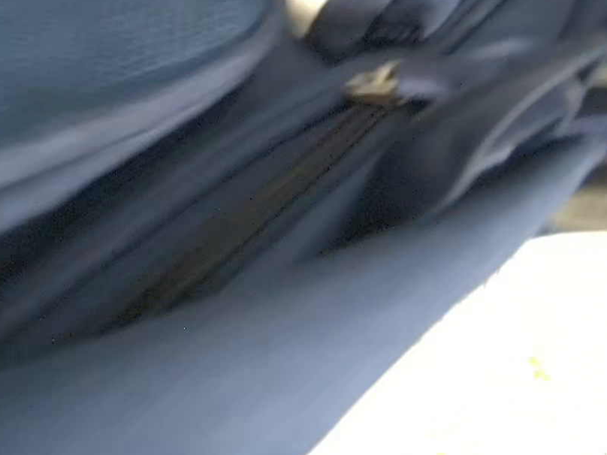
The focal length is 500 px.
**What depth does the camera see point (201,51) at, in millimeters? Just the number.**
83

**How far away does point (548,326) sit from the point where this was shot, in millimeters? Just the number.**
307

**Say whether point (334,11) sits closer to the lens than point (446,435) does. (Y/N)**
Y

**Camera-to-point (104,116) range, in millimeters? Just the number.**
69

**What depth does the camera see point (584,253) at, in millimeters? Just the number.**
331

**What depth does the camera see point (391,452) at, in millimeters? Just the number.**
248

